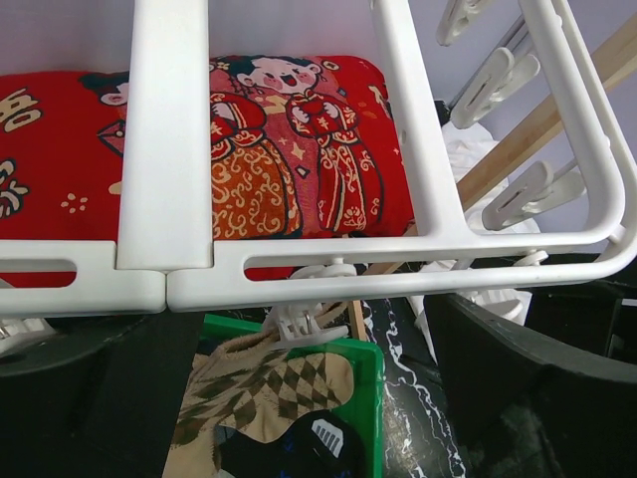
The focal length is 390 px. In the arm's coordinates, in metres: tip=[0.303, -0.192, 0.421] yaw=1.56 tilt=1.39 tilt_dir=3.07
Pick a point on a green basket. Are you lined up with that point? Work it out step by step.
Green basket: at (361, 412)
Where the gripper would land, going straight down: (314, 293)
Gap right in the picture ~ 0.183 m
Gap up in the picture ~ -0.001 m
Picture right, in the arm's axes = (cos(yaw), sin(yaw)) = (cos(1.56), sin(1.56)) = (0.011, 1.000)
Picture up, in the arm's axes = (-sin(yaw), cos(yaw)) = (-1.000, 0.011)
Move = gap right * picture right + gap up * picture up = 0.183 * (0.011, 1.000) + (-0.001) * (-1.000, 0.011) = (0.003, 0.183) m
Goal = tip + move = (0.303, -0.192) + (0.003, 0.183) = (0.306, -0.009) m
Distance to move = sqrt(0.003**2 + 0.183**2) = 0.183 m
Lined up (within 0.02 m)? 0.183 >= 0.02, so no
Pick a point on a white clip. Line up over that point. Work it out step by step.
White clip: at (538, 191)
Where the gripper would land, going straight down: (314, 293)
Gap right in the picture ~ 0.102 m
Gap up in the picture ~ 0.054 m
Picture right, in the arm's axes = (cos(yaw), sin(yaw)) = (cos(1.56), sin(1.56)) = (0.011, 1.000)
Picture up, in the arm's axes = (-sin(yaw), cos(yaw)) = (-1.000, 0.011)
Move = gap right * picture right + gap up * picture up = 0.102 * (0.011, 1.000) + 0.054 * (-1.000, 0.011) = (-0.053, 0.103) m
Goal = tip + move = (0.303, -0.192) + (-0.053, 0.103) = (0.250, -0.089) m
Distance to move = sqrt((-0.053)**2 + 0.103**2) = 0.116 m
Already lined up (within 0.02 m)? 0.116 >= 0.02, so no
